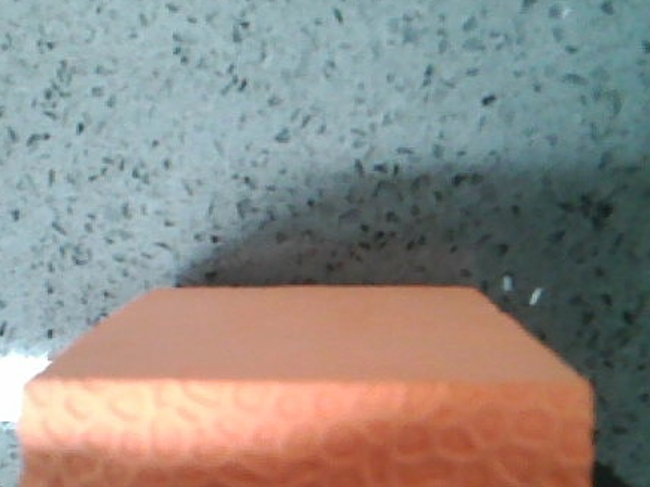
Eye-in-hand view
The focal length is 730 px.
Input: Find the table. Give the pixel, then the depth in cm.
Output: (199, 100), 13.5cm
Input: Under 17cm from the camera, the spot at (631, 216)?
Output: yes
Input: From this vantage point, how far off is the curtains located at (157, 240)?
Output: No curtains in view, so I can't say.
